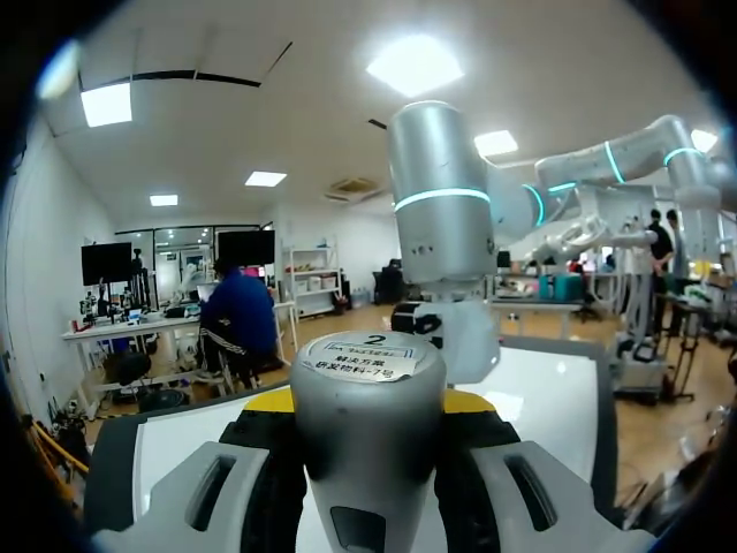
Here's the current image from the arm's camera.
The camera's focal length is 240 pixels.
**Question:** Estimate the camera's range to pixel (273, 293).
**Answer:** about 7.0 feet

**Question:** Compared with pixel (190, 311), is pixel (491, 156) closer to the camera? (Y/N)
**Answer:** N

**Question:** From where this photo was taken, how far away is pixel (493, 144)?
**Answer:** about 8.6 feet

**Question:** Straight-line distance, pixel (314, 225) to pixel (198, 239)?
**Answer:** about 9.4 feet

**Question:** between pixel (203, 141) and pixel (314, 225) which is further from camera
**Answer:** pixel (314, 225)

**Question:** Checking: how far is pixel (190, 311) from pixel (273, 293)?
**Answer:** about 2.7 feet

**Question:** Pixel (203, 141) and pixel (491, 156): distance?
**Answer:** about 13.2 feet

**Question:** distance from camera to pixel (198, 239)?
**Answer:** about 14.9 feet

